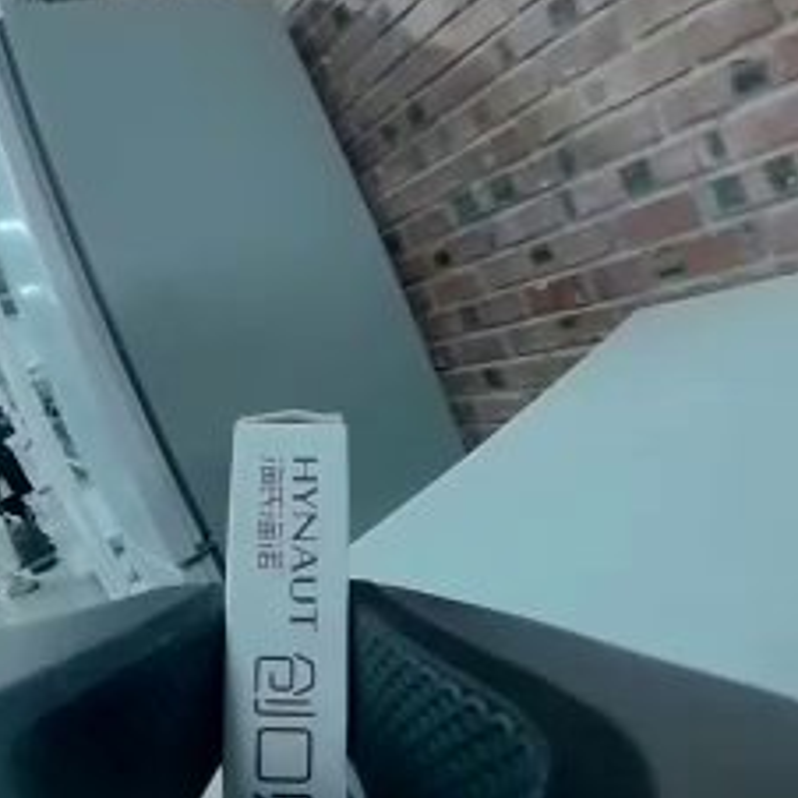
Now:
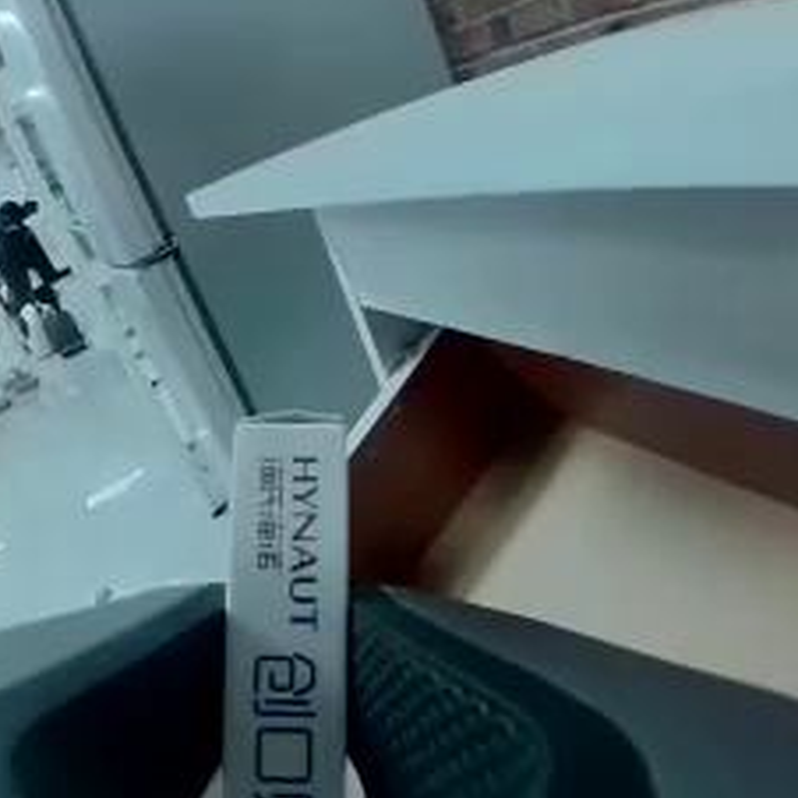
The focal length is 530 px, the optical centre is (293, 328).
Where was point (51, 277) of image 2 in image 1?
[23, 490]
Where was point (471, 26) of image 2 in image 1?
[443, 312]
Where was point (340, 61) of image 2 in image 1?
[341, 363]
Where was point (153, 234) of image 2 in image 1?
[193, 534]
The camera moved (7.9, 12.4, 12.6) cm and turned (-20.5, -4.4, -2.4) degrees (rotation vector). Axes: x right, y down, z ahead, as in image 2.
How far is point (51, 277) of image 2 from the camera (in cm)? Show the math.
Match in image 1: (23, 490)
Lens distortion: too large to triangulate
Estimated depth ≈ 365.4 cm
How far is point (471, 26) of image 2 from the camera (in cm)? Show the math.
Match in image 1: (443, 312)
Lens distortion: too large to triangulate
Estimated depth ≈ 74.0 cm
